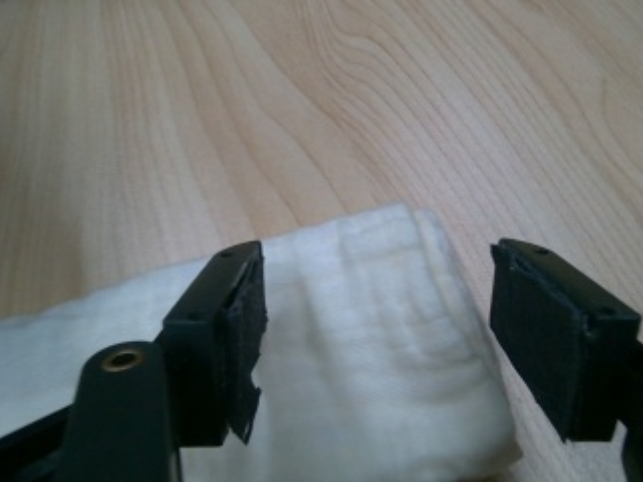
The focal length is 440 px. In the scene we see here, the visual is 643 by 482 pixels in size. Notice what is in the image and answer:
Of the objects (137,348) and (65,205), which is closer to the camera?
(137,348)

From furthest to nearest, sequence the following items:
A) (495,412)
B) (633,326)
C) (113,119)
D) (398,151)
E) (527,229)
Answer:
(113,119), (398,151), (527,229), (495,412), (633,326)

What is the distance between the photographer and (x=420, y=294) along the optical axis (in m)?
0.12

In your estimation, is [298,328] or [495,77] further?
[495,77]

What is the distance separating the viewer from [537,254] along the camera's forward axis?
83 millimetres

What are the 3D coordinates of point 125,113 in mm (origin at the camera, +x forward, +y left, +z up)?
(175, 77, 50)

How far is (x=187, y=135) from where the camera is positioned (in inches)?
6.51

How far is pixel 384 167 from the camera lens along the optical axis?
0.483 feet

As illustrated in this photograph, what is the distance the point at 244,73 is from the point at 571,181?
0.13 m

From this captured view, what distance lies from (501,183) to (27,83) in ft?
0.65

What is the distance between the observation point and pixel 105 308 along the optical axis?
135mm

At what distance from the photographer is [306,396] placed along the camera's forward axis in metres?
0.12

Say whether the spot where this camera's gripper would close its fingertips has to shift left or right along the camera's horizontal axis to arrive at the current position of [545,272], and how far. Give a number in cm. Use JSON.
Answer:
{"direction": "right", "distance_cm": 2.5}

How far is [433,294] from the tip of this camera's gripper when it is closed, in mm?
23

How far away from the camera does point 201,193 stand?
152 millimetres

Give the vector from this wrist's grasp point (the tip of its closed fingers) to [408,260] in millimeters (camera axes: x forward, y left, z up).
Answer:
(19, -12, 1)

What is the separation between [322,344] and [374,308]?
0.02 metres

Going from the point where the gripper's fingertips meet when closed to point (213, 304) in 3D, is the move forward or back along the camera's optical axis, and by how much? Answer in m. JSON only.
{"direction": "back", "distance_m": 0.041}

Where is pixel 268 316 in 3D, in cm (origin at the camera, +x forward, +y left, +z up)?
(12.8, 1.5, -2.2)

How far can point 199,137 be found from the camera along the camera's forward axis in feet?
0.54

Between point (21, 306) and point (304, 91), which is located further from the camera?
point (304, 91)

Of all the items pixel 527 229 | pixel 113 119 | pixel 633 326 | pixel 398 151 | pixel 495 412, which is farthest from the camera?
pixel 113 119

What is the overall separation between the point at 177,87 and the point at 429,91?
100mm

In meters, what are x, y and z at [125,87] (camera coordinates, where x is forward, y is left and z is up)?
(0.183, 0.080, 0.063)

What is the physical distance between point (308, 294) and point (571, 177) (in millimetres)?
92

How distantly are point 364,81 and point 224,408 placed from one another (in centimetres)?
13.6

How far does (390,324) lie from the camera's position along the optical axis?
0.12 metres
